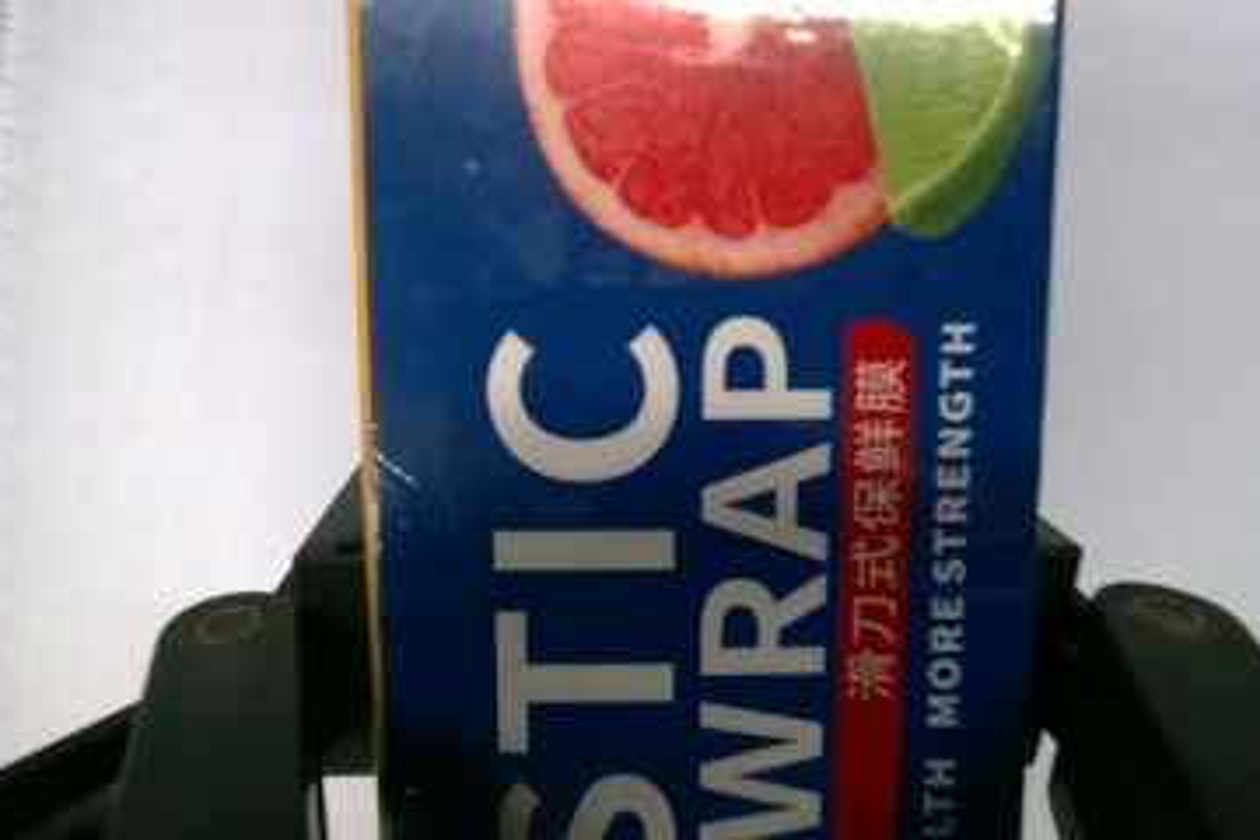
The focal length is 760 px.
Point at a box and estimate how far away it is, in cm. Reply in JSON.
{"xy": [705, 460], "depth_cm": 5.2}
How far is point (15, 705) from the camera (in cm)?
21.0
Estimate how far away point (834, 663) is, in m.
0.053
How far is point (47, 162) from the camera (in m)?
0.205
